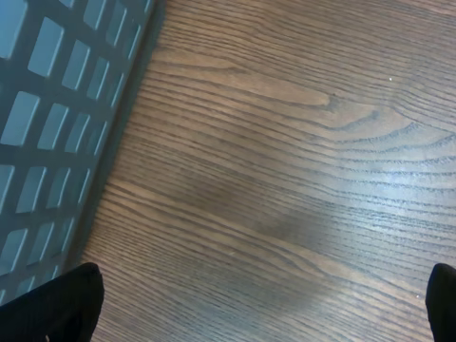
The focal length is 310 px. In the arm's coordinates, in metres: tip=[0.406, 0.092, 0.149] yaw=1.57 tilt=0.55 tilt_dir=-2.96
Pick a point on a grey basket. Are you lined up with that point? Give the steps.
Grey basket: at (50, 63)
Where the gripper would land: (279, 229)
Offset right in the picture ≈ -0.109 m
Offset up in the picture ≈ 0.091 m
Picture right, in the arm's axes = (cos(yaw), sin(yaw)) = (cos(1.57), sin(1.57)) = (0.001, 1.000)
Picture up, in the arm's axes = (-sin(yaw), cos(yaw)) = (-1.000, 0.001)
Move = offset right * picture right + offset up * picture up = -0.109 * (0.001, 1.000) + 0.091 * (-1.000, 0.001) = (-0.091, -0.109) m
New position = tip + move = (0.406, 0.092) + (-0.091, -0.109) = (0.315, -0.017) m
Length of the move = sqrt((-0.091)^2 + (-0.109)^2) = 0.142 m
Lined up (within 0.02 m)? 0.142 >= 0.02, so no
